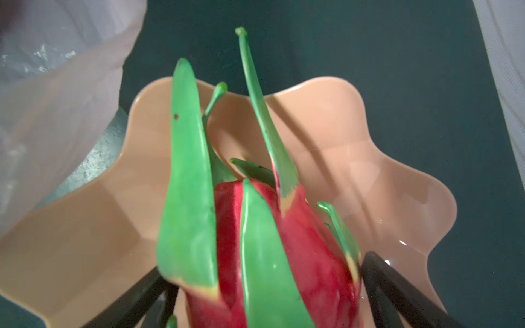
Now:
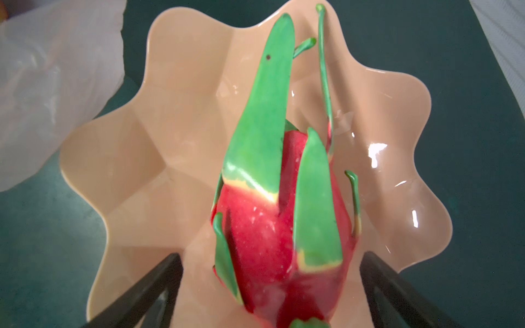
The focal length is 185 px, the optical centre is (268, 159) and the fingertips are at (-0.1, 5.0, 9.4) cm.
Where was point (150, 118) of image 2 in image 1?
[125, 190]
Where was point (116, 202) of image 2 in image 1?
[71, 295]
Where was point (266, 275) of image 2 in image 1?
out of view
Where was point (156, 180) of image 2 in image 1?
[126, 259]
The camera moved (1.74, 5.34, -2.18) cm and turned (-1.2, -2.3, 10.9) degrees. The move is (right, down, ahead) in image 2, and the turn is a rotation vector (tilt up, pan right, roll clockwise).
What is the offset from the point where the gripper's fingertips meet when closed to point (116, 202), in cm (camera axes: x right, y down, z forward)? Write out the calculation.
Match in image 1: (71, 295)
Lens distortion: small
With the camera's turn undone = (71, 295) rotated by (1.2, 2.3, -10.9) degrees = (116, 316)
Shift in y = 316 - 202 = 114 px
Pixels from centre = 316 - 159 = 157 px
Depth = (focal length × move down - pixels from centre × move ahead) / shift = (185 × 5.34 - 157 × (-2.18)) / 114 = (987.9 - (-342.26)) / 114 = 1330.16 / 114 = 11.7 cm
Right of the camera = (x - centre x) × depth / focal length = (116 - 268) × 11.7 / 185 = -9.6 cm
Down from the camera = (y - centre y) × depth / focal length = (202 - 159) × 11.7 / 185 = 2.7 cm
From the fingertips = (right, down, depth) - fingertips = (-9.6, 2.7, 11.7) - (-0.1, 5.0, 9.4) = (-9.5, -2.3, 2.3) cm
Between the fingers? no
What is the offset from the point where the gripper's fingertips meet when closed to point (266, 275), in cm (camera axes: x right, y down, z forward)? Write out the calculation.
Match in image 1: out of view, so can't triangulate
Depth by eye ≈ 8.1 cm
Right of the camera ≈ -0.1 cm
Down from the camera ≈ 4.8 cm
From the fingertips = (right, down, depth) - fingertips = (-0.1, 4.8, 8.1) - (-0.1, 5.0, 9.4) = (0.0, -0.2, -1.3) cm
Between the fingers? yes
